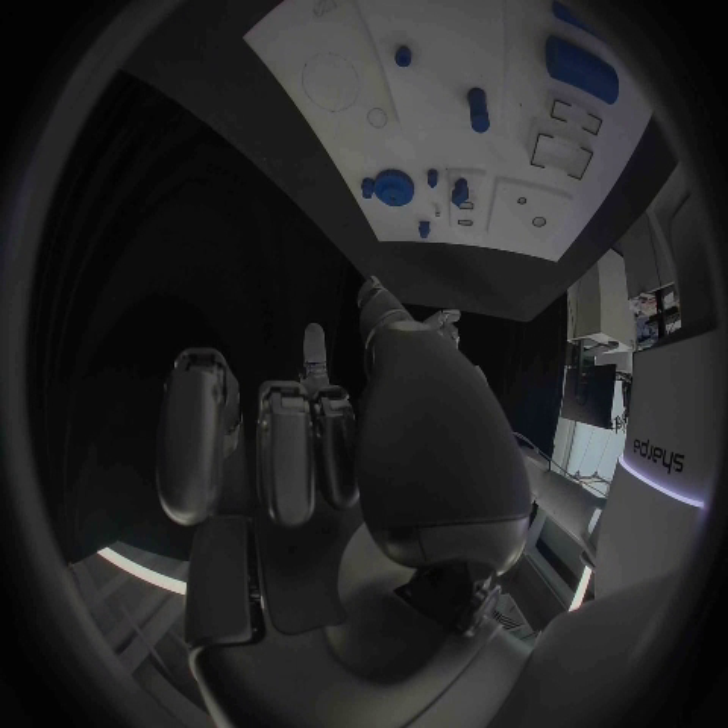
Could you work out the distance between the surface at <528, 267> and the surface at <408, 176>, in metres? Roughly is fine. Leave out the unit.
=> 0.31
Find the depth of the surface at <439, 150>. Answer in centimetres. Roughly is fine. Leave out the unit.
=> 19
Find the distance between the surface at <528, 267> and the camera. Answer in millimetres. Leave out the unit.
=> 334
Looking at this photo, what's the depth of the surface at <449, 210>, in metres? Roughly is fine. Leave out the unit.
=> 0.28
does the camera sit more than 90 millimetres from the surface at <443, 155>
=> Yes
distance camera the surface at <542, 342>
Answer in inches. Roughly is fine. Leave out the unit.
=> 39
